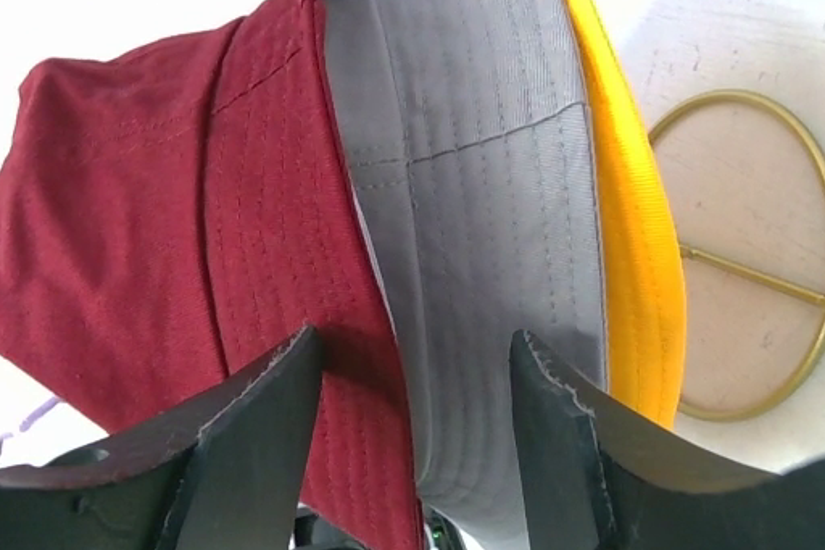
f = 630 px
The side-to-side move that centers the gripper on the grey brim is 9 mm to the right.
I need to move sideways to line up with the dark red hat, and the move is 65 mm to the left.
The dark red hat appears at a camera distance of 165 mm.
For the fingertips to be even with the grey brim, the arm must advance 60 mm.
